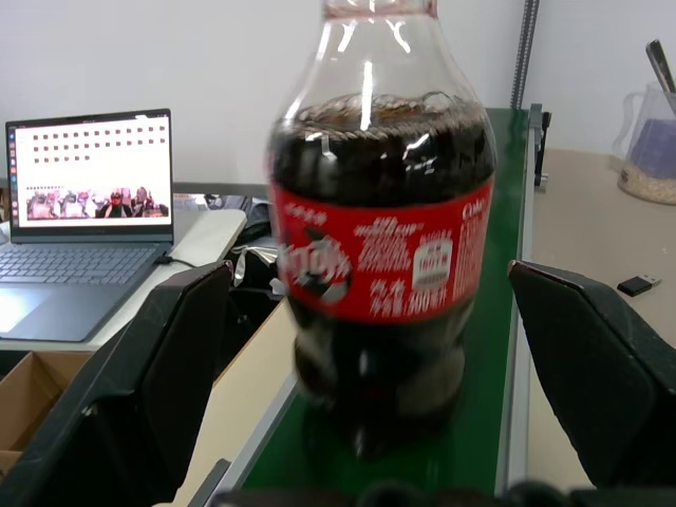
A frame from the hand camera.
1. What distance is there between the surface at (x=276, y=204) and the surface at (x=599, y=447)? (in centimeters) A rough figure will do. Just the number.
9
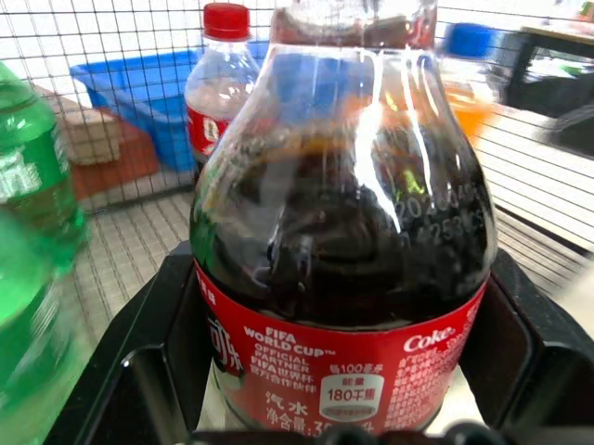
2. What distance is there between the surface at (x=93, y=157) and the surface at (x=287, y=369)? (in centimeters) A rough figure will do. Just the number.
34
